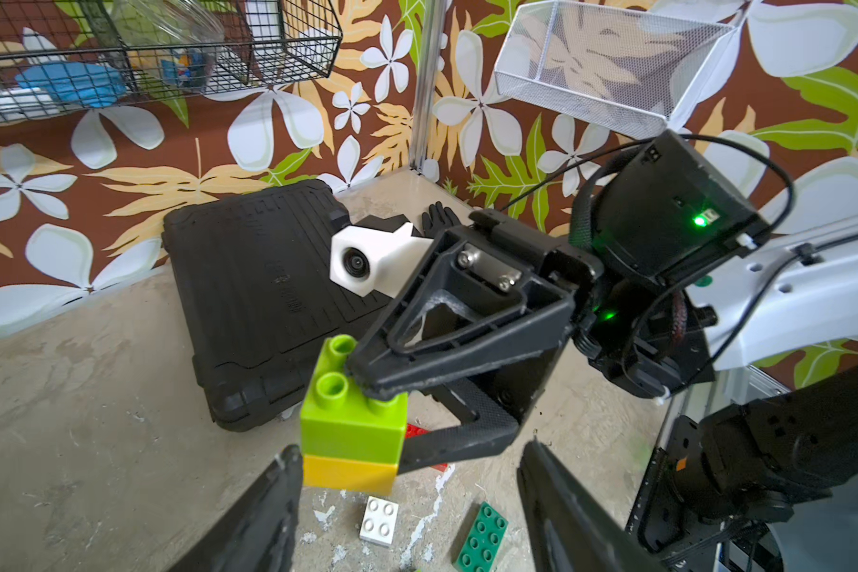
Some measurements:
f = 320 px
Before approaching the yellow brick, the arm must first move 0.029 m to the left and 0.013 m down.
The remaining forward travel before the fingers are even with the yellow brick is 0.005 m.
